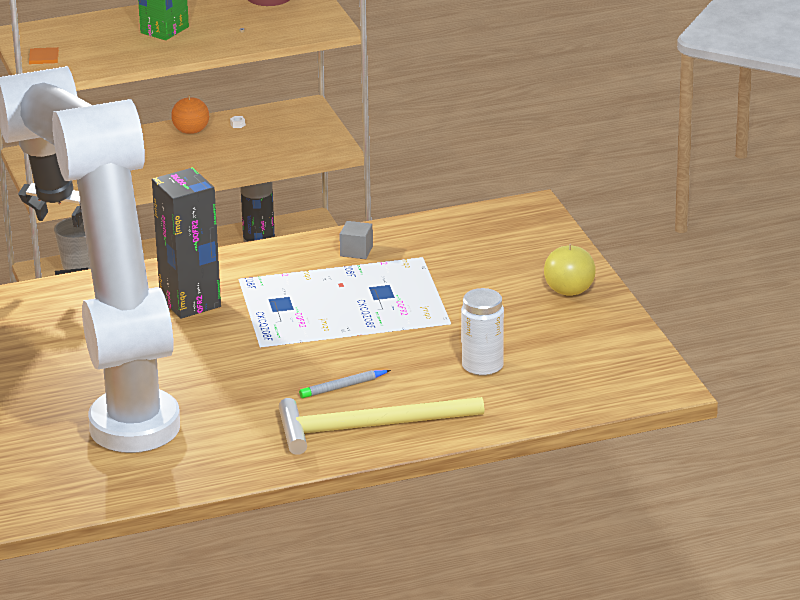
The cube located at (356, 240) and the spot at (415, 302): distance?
0.6 feet
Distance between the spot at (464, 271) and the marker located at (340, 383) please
1.3 feet
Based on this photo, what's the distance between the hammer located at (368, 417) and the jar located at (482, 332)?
0.7 feet
